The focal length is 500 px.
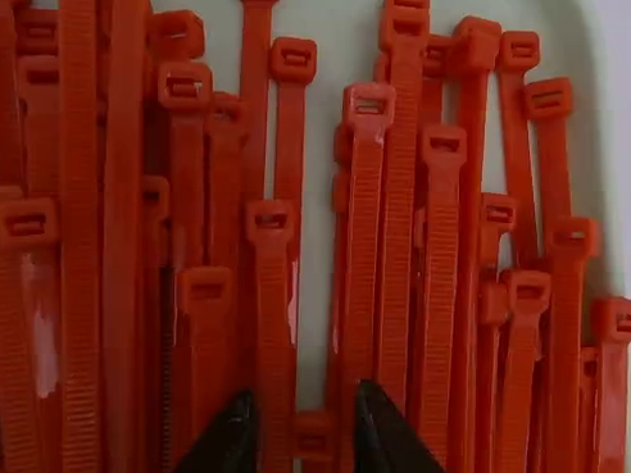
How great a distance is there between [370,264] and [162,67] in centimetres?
5.3

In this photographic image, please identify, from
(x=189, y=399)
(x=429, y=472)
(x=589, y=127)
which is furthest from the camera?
(x=589, y=127)

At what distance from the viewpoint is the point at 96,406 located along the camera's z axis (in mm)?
84

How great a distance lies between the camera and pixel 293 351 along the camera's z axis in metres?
0.098

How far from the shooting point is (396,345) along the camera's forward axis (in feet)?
0.324

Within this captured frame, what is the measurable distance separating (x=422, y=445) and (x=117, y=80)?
0.077 metres

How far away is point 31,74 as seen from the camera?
0.291 ft

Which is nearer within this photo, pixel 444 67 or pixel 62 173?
pixel 62 173

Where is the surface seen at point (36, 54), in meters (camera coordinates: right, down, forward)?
(-0.052, -0.034, 0.091)

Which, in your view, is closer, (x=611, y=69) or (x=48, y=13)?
(x=48, y=13)

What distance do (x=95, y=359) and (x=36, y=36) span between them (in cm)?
6.1

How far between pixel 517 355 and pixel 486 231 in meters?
0.027

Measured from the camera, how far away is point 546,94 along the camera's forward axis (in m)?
0.110

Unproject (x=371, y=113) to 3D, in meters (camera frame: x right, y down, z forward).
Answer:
(0.011, -0.024, 0.097)

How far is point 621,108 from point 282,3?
0.084 metres

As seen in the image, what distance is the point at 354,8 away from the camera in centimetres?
10.7

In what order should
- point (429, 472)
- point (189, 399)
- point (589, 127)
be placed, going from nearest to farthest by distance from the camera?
point (429, 472) < point (189, 399) < point (589, 127)

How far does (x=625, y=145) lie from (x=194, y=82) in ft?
0.333

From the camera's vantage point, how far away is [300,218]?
10.2 centimetres

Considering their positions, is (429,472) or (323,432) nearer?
(429,472)

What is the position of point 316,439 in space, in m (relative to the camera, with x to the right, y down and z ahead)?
(0.000, 0.039, 0.096)

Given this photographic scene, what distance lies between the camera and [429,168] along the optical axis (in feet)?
0.326

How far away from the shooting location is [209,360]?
0.092m
